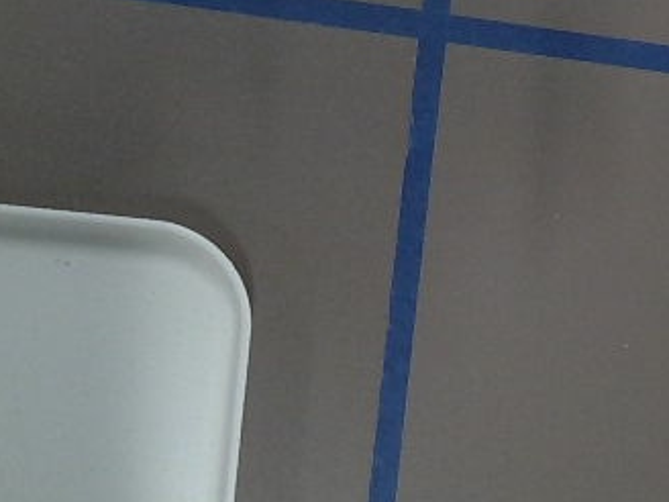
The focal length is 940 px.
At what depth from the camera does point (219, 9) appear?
334mm

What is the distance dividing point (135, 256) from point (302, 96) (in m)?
0.080

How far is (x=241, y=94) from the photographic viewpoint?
335mm

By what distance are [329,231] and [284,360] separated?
0.048 m

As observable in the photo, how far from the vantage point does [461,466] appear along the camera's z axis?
341mm

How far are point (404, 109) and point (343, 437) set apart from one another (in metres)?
0.120

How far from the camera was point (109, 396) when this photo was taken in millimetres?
332

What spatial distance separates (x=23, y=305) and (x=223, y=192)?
0.254ft

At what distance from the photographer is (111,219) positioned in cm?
32.7

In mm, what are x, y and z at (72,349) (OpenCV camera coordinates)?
(-89, 34, 331)

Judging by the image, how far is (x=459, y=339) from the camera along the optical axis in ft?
1.116

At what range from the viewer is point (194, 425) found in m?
0.333

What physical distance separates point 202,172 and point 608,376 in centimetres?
16.6

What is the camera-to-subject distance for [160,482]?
33.3 cm

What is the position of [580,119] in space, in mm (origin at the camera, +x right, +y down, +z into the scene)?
(90, -48, 341)

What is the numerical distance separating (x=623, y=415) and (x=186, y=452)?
160 mm

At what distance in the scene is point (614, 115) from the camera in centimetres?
34.2

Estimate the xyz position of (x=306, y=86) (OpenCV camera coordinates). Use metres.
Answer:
(-0.009, -0.058, 0.336)
